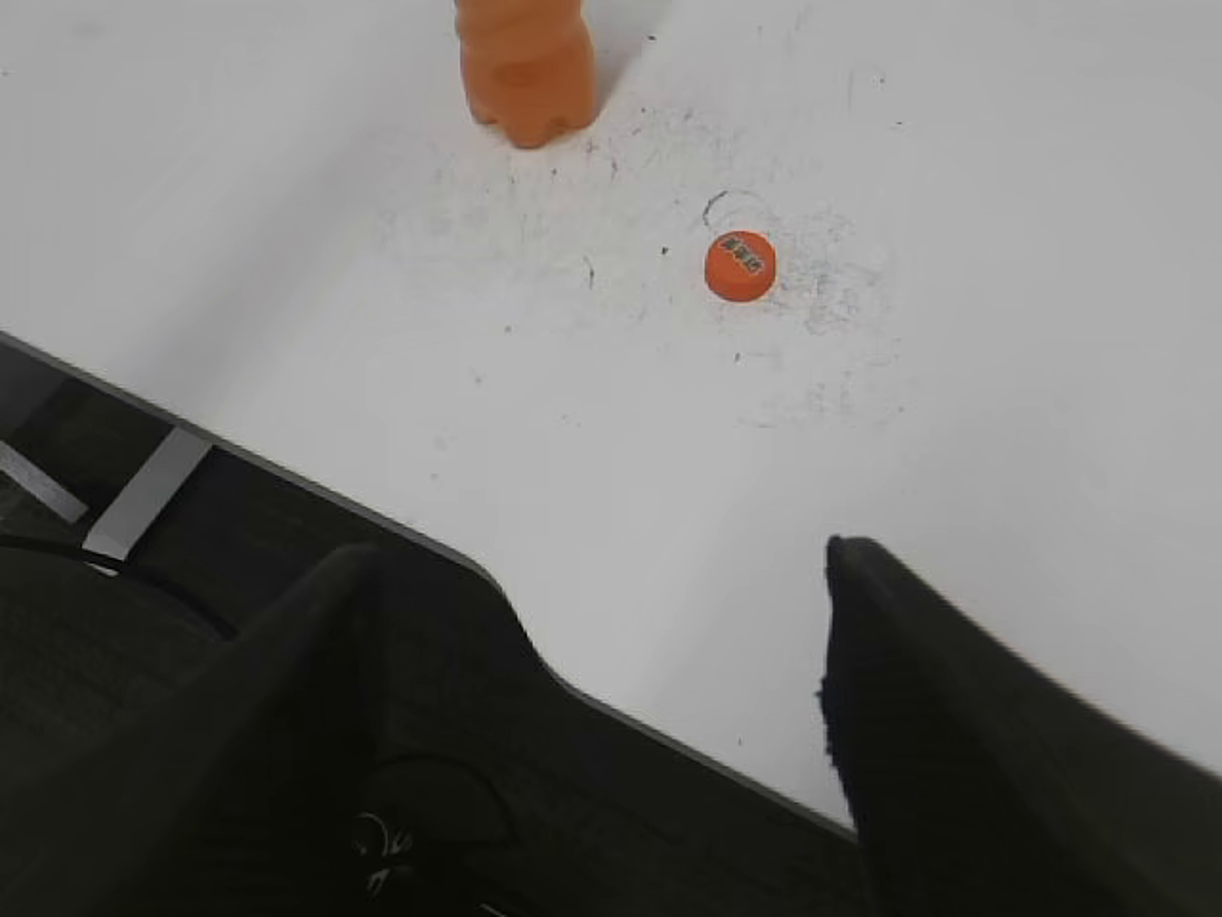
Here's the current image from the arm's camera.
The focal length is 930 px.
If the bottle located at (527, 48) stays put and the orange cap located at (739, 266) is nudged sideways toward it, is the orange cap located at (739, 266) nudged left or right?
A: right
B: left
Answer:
B
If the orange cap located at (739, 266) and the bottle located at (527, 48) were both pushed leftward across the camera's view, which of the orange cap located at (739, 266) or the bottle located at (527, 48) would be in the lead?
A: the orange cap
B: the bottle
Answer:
B
